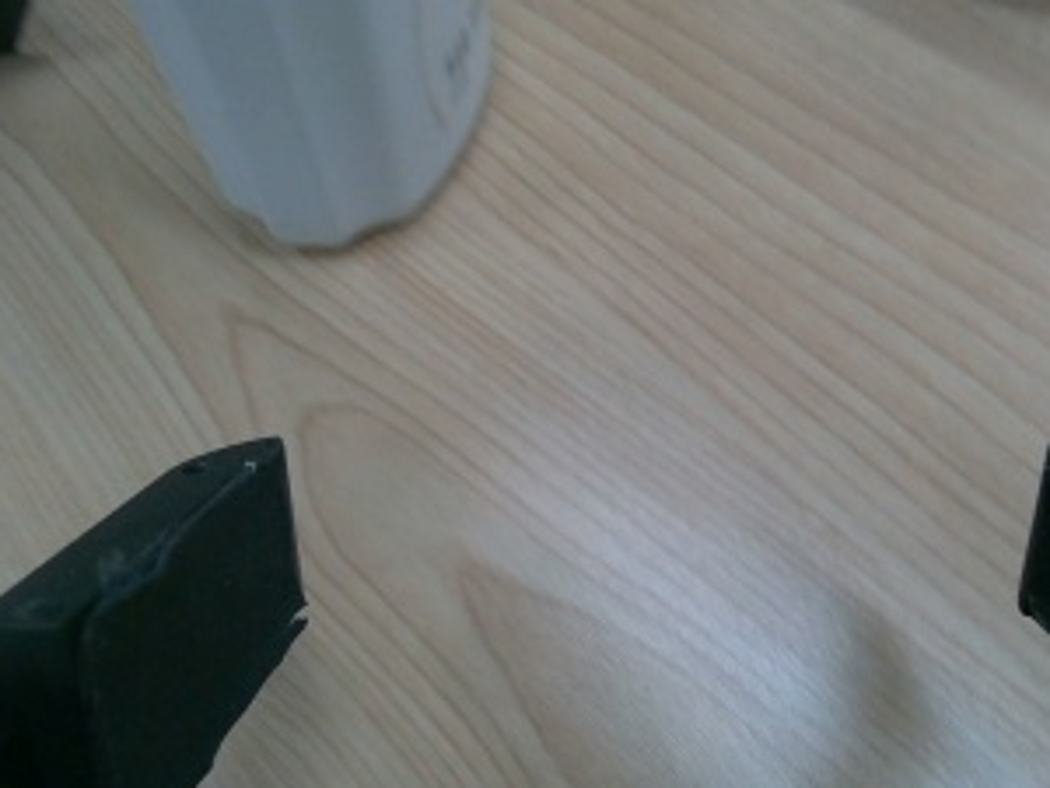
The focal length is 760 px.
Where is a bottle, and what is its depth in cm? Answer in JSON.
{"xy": [330, 89], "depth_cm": 12.9}
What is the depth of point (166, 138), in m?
0.18
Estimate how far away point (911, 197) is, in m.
0.17
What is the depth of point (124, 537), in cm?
6.5
